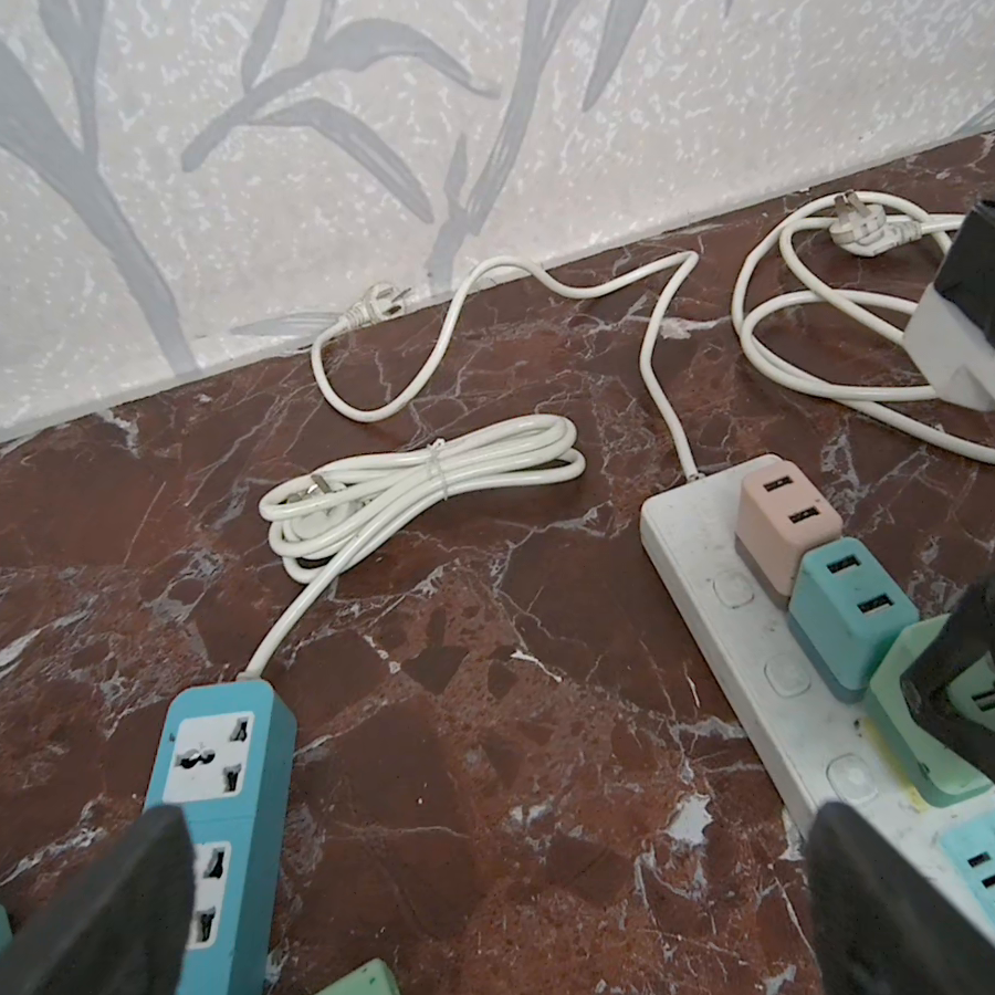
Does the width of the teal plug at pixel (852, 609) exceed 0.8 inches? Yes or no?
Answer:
Yes.
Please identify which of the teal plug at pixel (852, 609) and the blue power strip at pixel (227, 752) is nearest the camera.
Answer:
The teal plug.
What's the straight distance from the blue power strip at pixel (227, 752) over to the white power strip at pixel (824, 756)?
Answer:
9.6 inches.
